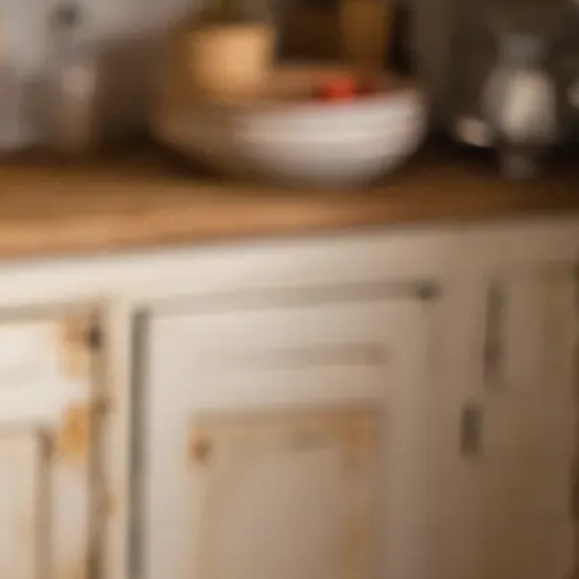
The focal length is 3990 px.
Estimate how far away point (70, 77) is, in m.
4.654
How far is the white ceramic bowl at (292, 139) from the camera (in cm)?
440.1
